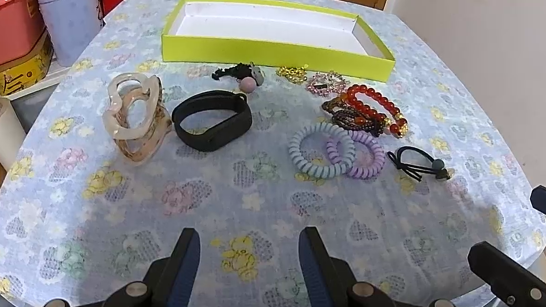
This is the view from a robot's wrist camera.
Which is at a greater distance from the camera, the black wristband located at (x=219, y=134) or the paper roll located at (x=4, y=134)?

The paper roll.

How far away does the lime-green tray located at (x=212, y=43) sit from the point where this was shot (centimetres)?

The depth is 28.1 centimetres.

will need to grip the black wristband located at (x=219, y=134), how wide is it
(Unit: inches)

Something like 2.5 inches.

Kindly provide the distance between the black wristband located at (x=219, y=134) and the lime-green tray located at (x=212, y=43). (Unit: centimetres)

~12.7 centimetres

